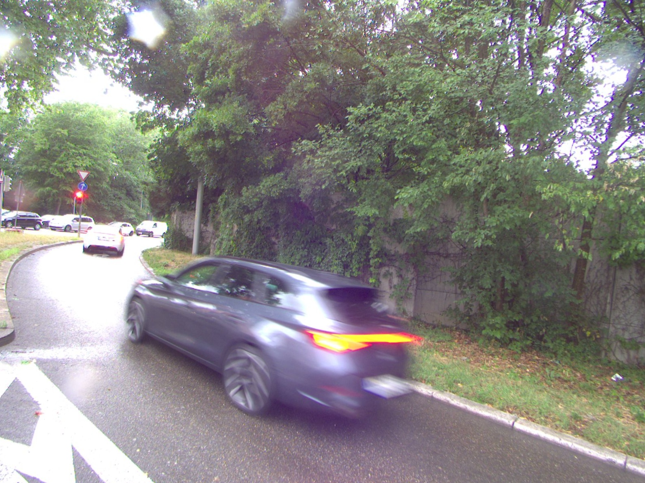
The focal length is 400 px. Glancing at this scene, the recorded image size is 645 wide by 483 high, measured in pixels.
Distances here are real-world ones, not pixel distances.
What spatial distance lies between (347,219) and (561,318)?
185 inches

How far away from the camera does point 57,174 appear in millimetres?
50550

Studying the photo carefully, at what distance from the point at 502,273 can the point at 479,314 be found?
2.13 metres

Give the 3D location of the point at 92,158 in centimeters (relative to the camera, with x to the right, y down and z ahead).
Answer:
(-3199, -1107, 5429)

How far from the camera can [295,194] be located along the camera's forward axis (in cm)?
896

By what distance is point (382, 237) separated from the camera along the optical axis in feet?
28.8

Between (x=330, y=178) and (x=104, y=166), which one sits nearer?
(x=330, y=178)

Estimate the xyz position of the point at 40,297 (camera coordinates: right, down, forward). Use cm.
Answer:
(-553, 106, 757)

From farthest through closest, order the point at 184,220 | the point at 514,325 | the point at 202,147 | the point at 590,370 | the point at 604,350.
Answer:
1. the point at 184,220
2. the point at 202,147
3. the point at 514,325
4. the point at 604,350
5. the point at 590,370

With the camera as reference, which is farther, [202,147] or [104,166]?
[104,166]

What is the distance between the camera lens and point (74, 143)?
53.7 m

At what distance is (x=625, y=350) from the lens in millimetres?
7506

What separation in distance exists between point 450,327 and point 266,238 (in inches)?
259

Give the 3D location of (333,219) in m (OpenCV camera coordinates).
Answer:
(0.27, -0.52, 9.86)

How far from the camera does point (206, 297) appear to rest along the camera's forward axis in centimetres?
454

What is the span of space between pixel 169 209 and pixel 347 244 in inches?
753

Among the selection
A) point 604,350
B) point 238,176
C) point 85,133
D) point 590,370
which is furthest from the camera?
point 85,133

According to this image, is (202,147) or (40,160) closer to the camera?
(202,147)

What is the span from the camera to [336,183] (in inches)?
318

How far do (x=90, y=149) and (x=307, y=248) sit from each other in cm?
5562

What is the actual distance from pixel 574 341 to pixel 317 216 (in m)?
6.05

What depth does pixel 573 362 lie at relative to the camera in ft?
23.1

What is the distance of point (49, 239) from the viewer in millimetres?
22033
